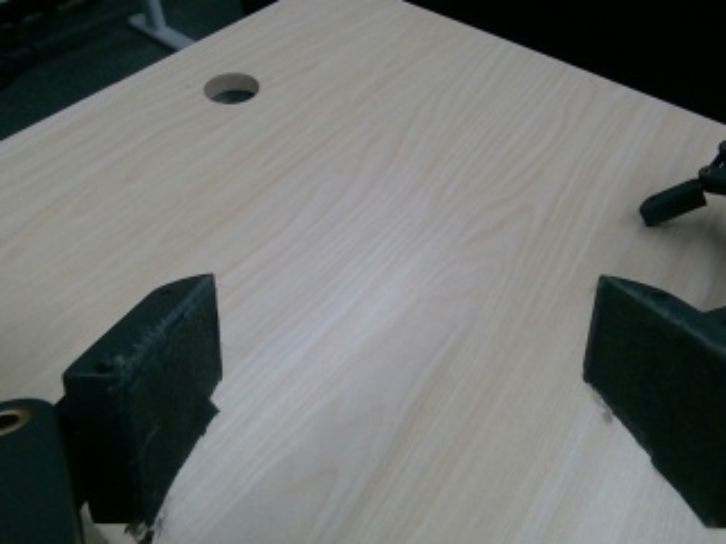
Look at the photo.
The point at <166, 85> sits 44.7 centimeters from the camera.
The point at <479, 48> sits 51.5 centimeters from the camera.
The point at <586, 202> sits 38.6 centimeters from the camera.
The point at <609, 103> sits 46.8 centimeters from the camera.
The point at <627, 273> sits 34.5 centimeters from the camera.
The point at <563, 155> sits 41.9 centimeters from the camera.
